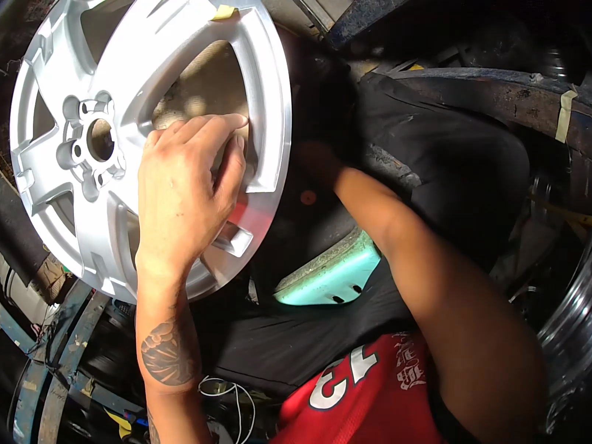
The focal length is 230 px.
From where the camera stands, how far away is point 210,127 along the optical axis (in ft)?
0.510

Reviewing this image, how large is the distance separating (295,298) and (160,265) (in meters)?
0.320

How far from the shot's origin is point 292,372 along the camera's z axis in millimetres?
343

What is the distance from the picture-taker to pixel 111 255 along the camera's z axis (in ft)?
0.763

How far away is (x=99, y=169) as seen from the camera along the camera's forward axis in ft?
0.698

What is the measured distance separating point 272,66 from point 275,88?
1.8 centimetres

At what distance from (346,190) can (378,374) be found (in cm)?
28.8

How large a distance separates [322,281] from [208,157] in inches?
12.77

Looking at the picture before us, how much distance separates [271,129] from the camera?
0.581 ft

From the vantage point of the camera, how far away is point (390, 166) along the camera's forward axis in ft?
2.350

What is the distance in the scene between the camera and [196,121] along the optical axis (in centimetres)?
16.4

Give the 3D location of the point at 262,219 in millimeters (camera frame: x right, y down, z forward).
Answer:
(-31, -2, 210)

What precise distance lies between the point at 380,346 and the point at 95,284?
1.477ft

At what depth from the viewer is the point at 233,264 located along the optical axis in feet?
0.771

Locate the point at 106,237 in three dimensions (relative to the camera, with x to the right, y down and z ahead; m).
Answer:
(-0.248, 0.021, 0.222)

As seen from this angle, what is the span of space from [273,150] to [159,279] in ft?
0.479

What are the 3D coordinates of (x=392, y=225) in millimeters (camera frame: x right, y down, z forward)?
(124, 5, 273)

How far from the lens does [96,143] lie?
212 mm
